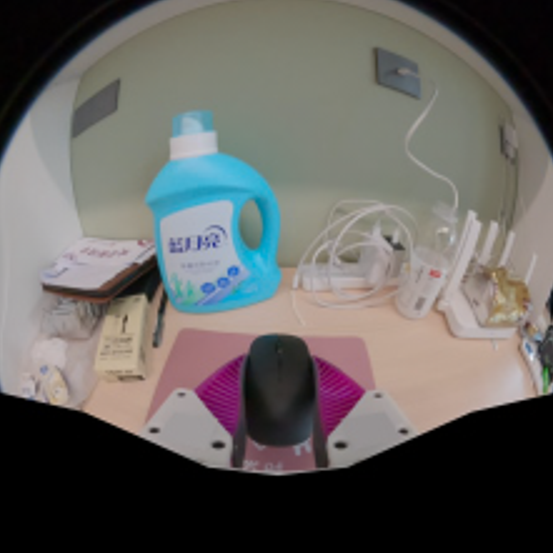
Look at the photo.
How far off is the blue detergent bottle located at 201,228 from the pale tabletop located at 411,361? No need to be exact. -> 32cm
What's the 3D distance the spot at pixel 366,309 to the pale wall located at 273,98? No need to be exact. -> 36cm
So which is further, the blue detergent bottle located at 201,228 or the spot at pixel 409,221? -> The spot at pixel 409,221
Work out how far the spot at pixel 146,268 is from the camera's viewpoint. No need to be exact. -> 31cm
